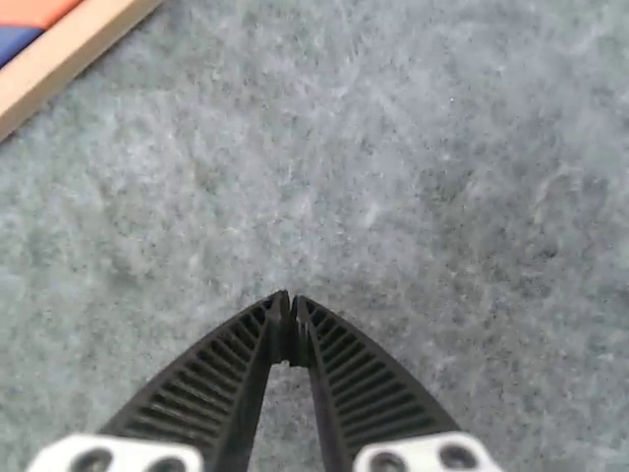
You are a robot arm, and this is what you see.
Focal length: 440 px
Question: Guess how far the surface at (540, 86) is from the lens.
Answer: It's about 153 mm away.

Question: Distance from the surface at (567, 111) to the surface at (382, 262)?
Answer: approx 83 mm

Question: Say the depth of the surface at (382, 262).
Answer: Looks like 141 mm.

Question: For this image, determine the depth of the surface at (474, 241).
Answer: The camera is 146 mm from the surface at (474, 241).

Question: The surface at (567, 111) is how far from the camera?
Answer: I'd estimate 153 mm.

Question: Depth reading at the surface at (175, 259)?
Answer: 134 mm or so.

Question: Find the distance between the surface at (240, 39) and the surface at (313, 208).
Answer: Roughly 59 mm in a straight line.

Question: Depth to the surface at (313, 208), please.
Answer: Depth: 140 mm.

